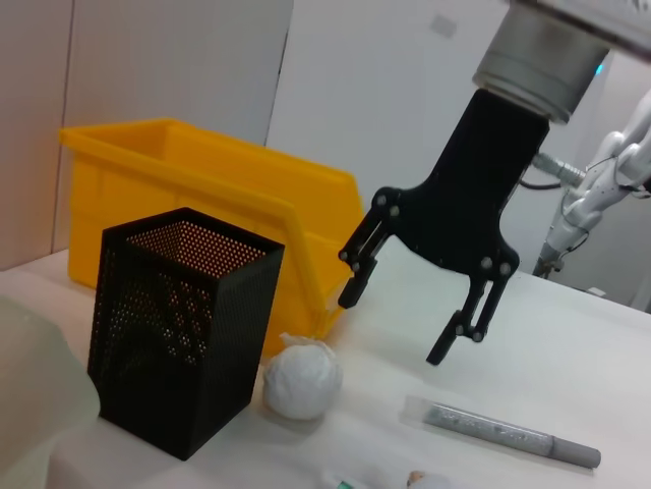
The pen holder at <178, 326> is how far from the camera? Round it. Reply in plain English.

Measured from the camera, the pen holder at <178, 326> is 0.31 meters away.

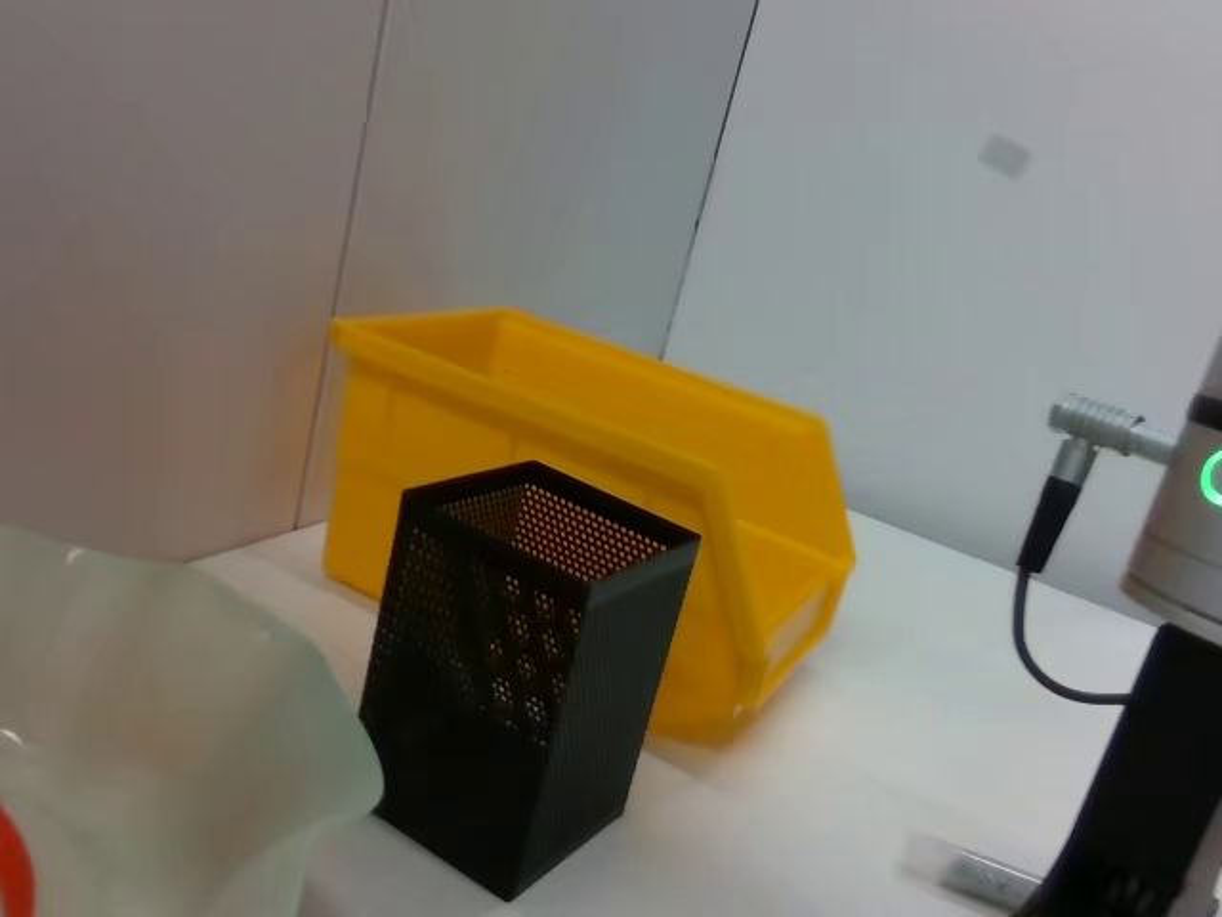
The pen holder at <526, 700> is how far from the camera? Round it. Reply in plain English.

Measured from the camera, the pen holder at <526, 700> is 0.34 meters away.

